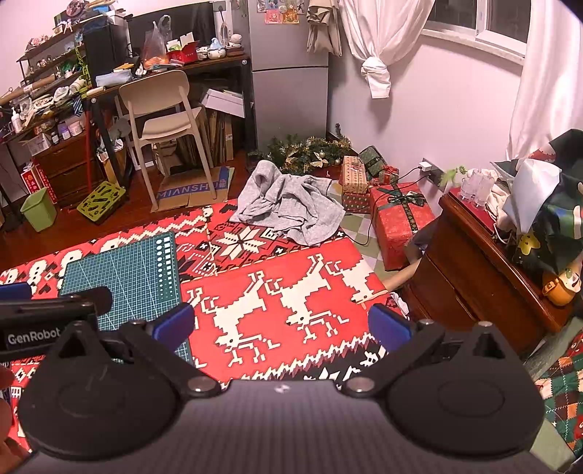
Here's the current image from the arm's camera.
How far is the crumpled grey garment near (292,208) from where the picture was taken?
61.6cm
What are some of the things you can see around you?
I can see a folding chair, a crumpled grey cloth, a wreath, some boxes, a cluttered desk, a wooden cabinet and white curtains.
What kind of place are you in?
I'm in a cluttered room in what looks like a home, with a red patterned covering spread out in front of me.
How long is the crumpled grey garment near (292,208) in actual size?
24.8cm
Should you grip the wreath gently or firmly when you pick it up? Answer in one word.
Gently
